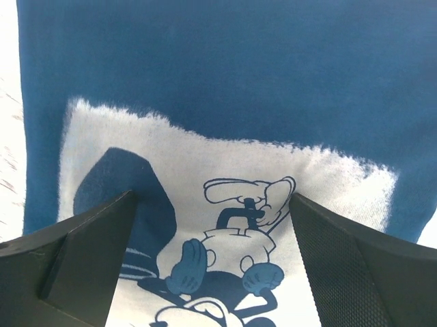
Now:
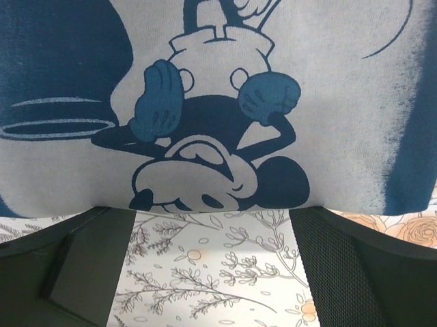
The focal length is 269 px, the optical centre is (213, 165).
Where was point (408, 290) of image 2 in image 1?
on the gripper
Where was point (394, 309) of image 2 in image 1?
on the gripper
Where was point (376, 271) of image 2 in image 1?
on the gripper
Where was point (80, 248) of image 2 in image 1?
on the gripper
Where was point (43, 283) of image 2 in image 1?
on the gripper
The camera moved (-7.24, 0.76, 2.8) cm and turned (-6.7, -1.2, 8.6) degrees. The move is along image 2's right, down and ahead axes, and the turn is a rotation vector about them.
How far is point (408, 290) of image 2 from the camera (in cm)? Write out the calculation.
Same point in image 1: it moves with the camera, so can't triangulate
Depth ≈ 5.8 cm
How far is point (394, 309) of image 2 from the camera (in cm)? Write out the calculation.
Same point in image 1: it moves with the camera, so can't triangulate
Depth ≈ 6.5 cm
